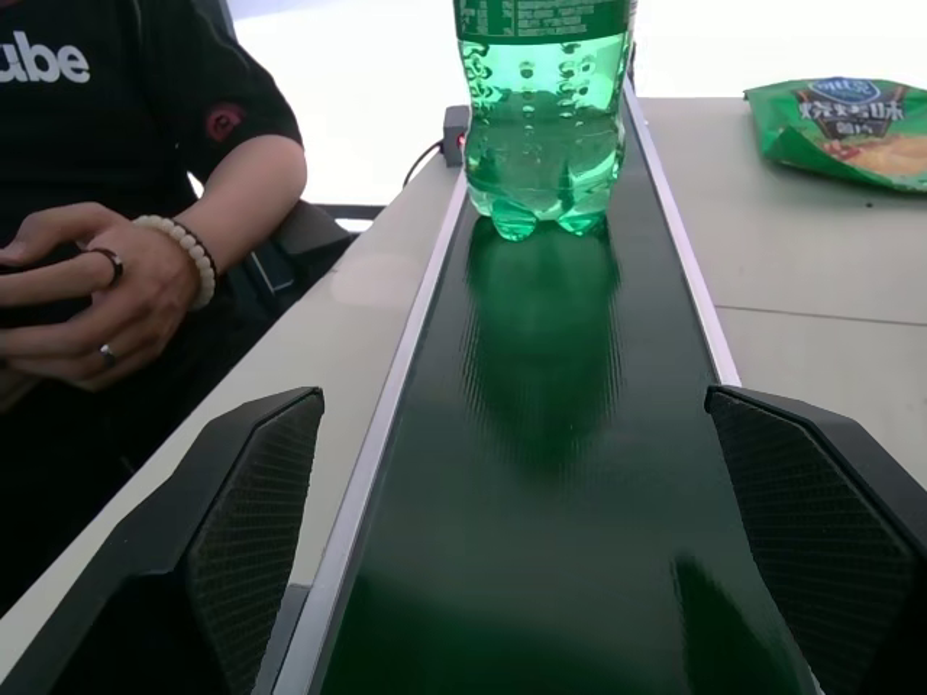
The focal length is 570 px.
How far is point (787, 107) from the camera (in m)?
0.420
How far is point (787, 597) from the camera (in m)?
0.079
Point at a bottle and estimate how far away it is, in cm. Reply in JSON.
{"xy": [549, 118], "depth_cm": 21.5}
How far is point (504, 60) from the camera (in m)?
0.210
